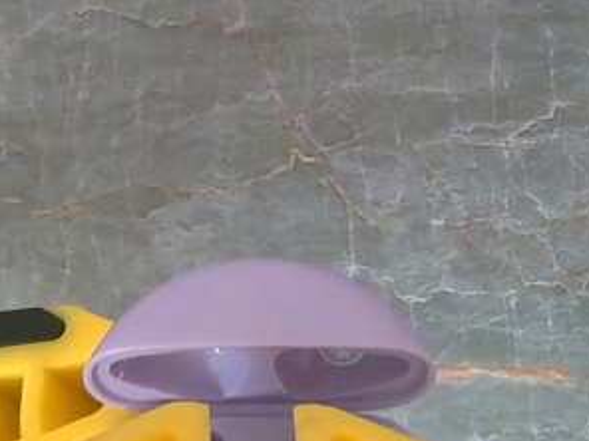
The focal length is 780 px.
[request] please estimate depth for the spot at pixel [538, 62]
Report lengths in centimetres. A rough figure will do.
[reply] 29
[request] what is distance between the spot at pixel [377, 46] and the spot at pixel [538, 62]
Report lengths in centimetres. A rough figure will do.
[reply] 6
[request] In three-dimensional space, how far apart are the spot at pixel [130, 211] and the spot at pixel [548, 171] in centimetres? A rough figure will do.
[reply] 19
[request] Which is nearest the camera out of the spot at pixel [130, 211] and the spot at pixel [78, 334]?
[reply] spot at pixel [78, 334]
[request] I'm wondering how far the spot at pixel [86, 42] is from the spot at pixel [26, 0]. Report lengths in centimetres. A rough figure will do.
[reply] 5
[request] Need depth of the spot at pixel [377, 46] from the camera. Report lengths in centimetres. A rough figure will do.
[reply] 32
